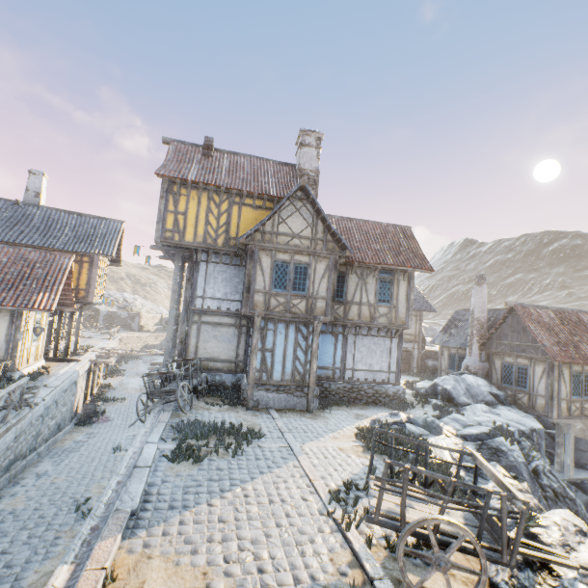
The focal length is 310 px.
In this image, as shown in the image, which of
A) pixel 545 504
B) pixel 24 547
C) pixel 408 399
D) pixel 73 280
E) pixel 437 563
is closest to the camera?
pixel 437 563

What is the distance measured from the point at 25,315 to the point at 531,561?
1916cm

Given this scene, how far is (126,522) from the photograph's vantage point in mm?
5278

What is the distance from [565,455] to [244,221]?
2085cm

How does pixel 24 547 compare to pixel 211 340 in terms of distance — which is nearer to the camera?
pixel 24 547

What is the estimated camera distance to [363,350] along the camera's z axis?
1596cm

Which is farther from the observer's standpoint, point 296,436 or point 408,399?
point 408,399

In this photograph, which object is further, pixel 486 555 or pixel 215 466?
pixel 215 466

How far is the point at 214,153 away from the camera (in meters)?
16.9

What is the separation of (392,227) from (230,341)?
36.9 ft

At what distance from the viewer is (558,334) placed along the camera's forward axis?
1747cm

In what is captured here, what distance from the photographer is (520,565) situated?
4816 millimetres

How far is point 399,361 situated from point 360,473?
29.8 ft

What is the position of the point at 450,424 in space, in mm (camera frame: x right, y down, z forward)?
(6299, 5253, 12422)

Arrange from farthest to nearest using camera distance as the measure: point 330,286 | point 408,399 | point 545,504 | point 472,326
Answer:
point 472,326, point 408,399, point 330,286, point 545,504

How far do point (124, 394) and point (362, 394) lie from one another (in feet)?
65.1

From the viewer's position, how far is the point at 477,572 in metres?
4.29

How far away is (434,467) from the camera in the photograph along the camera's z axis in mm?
8537

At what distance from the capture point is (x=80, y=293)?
63.9 ft

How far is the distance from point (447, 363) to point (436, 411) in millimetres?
9821

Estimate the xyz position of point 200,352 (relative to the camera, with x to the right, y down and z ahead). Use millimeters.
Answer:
(-4531, 2840, 14933)

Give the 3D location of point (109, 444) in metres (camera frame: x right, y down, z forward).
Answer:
(-8.35, 6.82, 13.77)

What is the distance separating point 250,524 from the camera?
5.66 m
